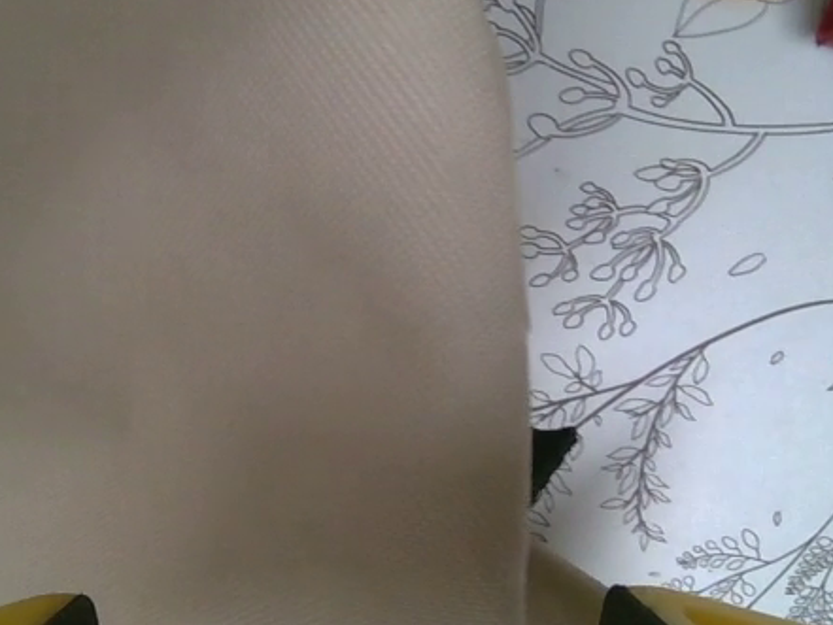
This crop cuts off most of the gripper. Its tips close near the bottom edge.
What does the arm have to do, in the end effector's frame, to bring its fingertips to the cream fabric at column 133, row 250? 0.043 metres left / 0.026 metres up / 0.074 metres forward.
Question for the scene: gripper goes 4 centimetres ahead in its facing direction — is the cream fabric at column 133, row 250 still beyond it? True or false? True.
